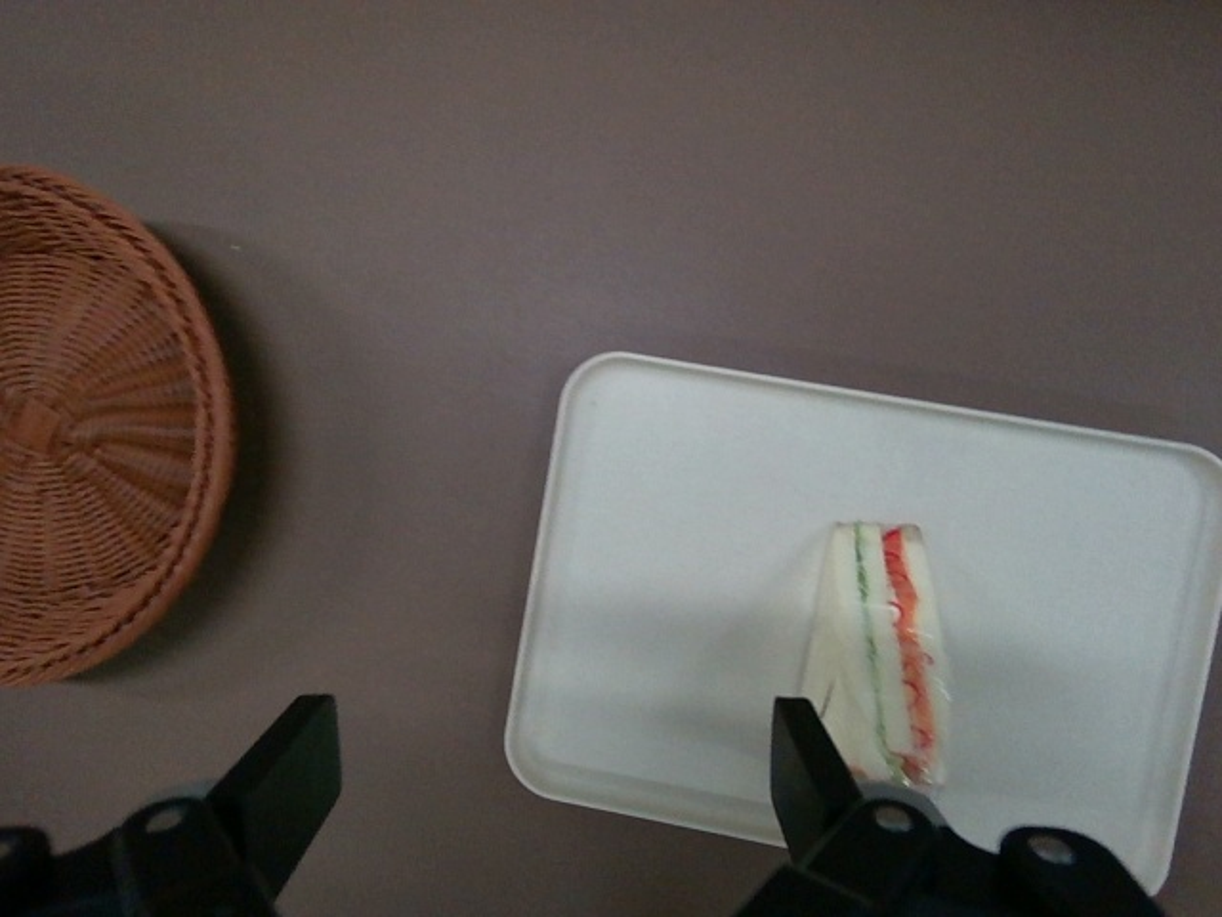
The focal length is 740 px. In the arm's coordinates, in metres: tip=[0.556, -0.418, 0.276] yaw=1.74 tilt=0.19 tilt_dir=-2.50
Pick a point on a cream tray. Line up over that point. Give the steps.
Cream tray: at (671, 574)
Where the gripper would land: (634, 559)
Gap right in the image ≈ 0.021 m
Gap up in the image ≈ -0.009 m
Image right, in the arm's axes = (cos(yaw), sin(yaw)) = (cos(1.74), sin(1.74)) = (-0.168, 0.986)
Image up, in the arm's axes = (-sin(yaw), cos(yaw)) = (-0.986, -0.168)
Move = gap right × image right + gap up × image up = 0.021 × (-0.168, 0.986) + (-0.009) × (-0.986, -0.168) = (0.005, 0.022) m
Goal = tip + move = (0.556, -0.418) + (0.005, 0.022) = (0.561, -0.396) m
Distance to move = √(0.005² + 0.022²) = 0.023 m
Already lined up (within 0.02 m)? 0.023 ≥ 0.02, so no
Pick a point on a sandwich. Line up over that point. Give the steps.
Sandwich: at (890, 650)
Where the gripper would land: (634, 559)
Gap right in the image ≈ 0.131 m
Gap up in the image ≈ -0.039 m
Image right, in the arm's axes = (cos(yaw), sin(yaw)) = (cos(1.74), sin(1.74)) = (-0.168, 0.986)
Image up, in the arm's axes = (-sin(yaw), cos(yaw)) = (-0.986, -0.168)
Move = gap right × image right + gap up × image up = 0.131 × (-0.168, 0.986) + (-0.039) × (-0.986, -0.168) = (0.016, 0.136) m
Goal = tip + move = (0.556, -0.418) + (0.016, 0.136) = (0.572, -0.282) m
Distance to move = √(0.016² + 0.136²) = 0.137 m
Already lined up (within 0.02 m)? 0.137 ≥ 0.02, so no
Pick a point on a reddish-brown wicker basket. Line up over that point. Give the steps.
Reddish-brown wicker basket: at (94, 497)
Where the gripper would land: (634, 559)
Gap right in the image ≈ -0.328 m
Gap up in the image ≈ 0.040 m
Image right, in the arm's axes = (cos(yaw), sin(yaw)) = (cos(1.74), sin(1.74)) = (-0.168, 0.986)
Image up, in the arm's axes = (-sin(yaw), cos(yaw)) = (-0.986, -0.168)
Move = gap right × image right + gap up × image up = -0.328 × (-0.168, 0.986) + 0.040 × (-0.986, -0.168) = (0.016, -0.330) m
Goal = tip + move = (0.556, -0.418) + (0.016, -0.330) = (0.572, -0.748) m
Distance to move = √(0.016² + (-0.330)²) = 0.330 m
Already lined up (within 0.02 m)? 0.330 ≥ 0.02, so no
